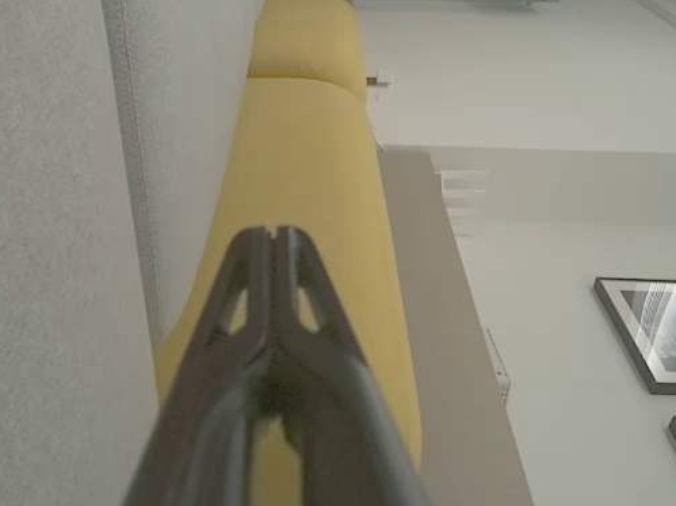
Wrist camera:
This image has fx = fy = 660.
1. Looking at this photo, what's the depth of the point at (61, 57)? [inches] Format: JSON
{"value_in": 11.8}
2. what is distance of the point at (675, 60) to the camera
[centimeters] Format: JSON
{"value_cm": 289.7}
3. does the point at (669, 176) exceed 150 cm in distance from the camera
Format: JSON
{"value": true}
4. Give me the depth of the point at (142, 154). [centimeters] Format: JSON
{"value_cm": 64.7}
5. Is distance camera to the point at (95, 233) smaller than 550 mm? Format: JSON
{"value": true}
